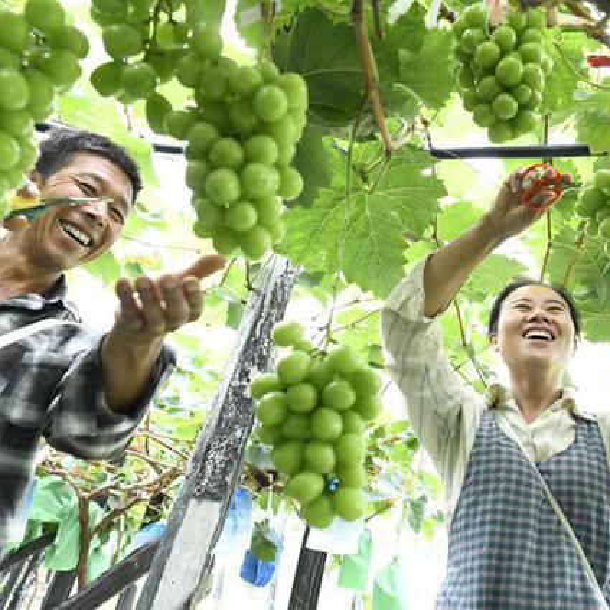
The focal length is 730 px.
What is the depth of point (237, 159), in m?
0.593
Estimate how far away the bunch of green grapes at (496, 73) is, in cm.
97.0
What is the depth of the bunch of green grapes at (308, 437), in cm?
67.8
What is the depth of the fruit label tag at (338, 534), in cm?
243.6
